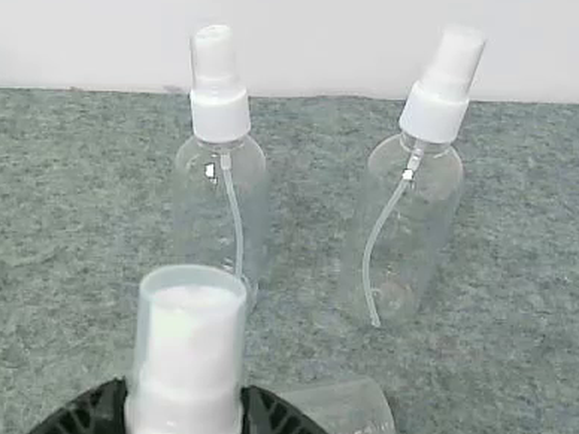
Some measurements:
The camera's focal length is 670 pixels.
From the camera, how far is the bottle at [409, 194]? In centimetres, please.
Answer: 24.3 centimetres
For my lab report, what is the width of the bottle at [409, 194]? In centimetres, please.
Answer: 3.4 centimetres
